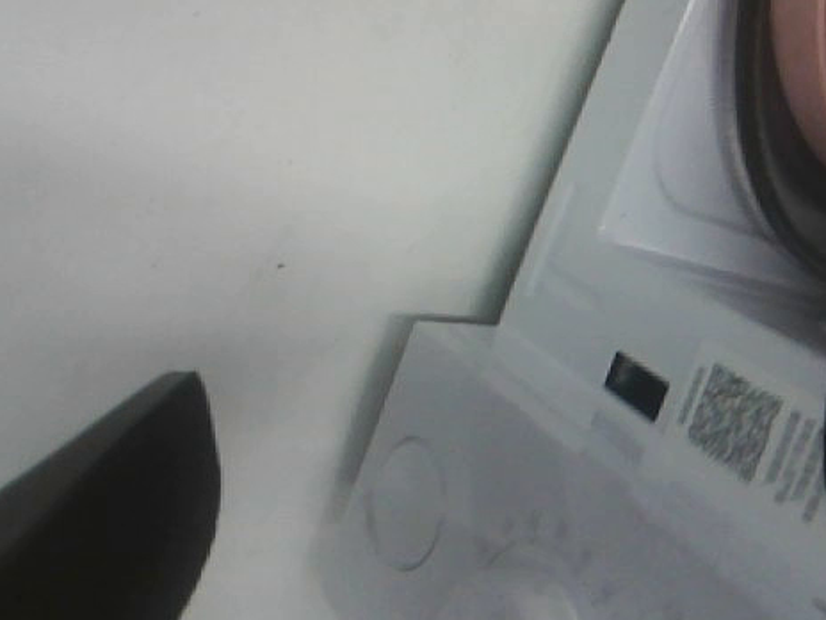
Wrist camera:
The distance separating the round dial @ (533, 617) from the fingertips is 4.5 inches.
